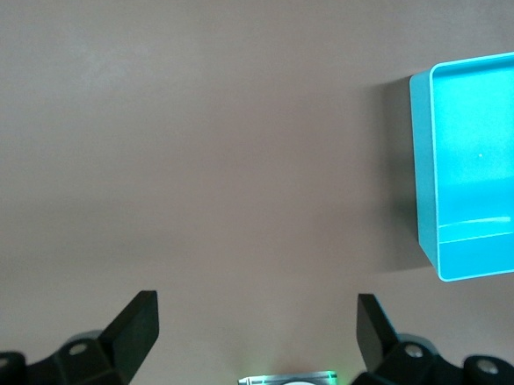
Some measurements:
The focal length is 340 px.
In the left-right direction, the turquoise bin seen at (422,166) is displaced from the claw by 23.6cm to the right.
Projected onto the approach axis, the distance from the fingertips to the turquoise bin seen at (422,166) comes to 38.1cm.
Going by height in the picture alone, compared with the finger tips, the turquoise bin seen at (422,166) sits higher.
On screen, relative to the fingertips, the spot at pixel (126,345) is lower.
